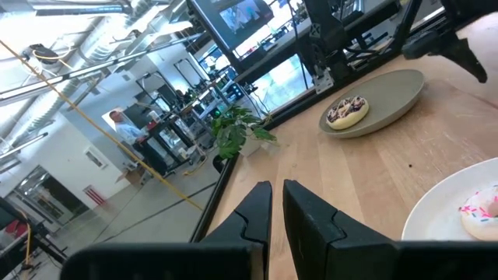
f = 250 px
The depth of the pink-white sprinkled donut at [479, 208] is 0.203 m.
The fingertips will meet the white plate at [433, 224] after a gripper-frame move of 0.156 m to the right, 0.093 m down and 0.093 m forward.
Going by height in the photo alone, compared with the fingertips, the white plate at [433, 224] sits lower.
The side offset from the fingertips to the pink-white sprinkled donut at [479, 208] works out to 0.176 m to the right.
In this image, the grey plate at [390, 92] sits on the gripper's right.
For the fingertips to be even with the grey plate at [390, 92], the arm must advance 0.368 m.
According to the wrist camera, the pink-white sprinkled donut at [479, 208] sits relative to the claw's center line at 0.065 m down.
